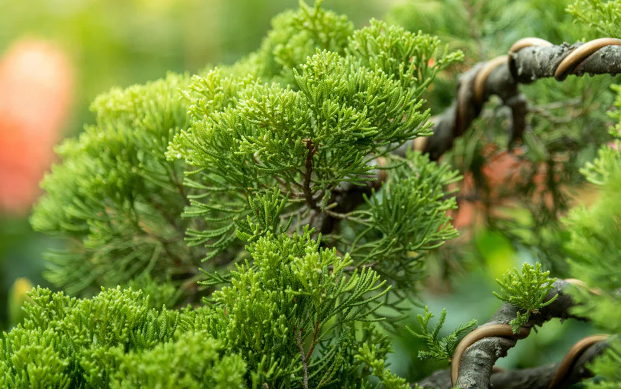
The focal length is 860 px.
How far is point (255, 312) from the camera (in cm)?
25.9
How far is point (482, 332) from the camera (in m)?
0.280
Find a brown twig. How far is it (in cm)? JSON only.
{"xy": [309, 174], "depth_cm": 28.5}
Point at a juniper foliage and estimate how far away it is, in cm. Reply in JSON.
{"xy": [433, 339], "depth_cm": 27.8}
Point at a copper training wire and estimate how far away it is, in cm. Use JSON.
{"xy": [479, 336], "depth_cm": 28.0}
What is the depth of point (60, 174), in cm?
37.7
